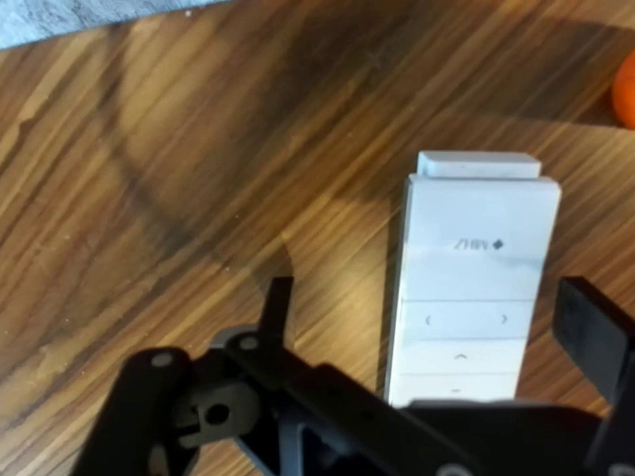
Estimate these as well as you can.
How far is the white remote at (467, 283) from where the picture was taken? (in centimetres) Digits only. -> 15.1
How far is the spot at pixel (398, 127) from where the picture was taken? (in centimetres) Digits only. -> 14.5
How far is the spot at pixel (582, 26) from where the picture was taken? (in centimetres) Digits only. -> 13.5
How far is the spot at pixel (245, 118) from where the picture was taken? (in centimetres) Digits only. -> 14.3
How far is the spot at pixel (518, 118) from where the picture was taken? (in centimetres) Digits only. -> 14.4
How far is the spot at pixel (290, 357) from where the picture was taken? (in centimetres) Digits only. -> 10.8
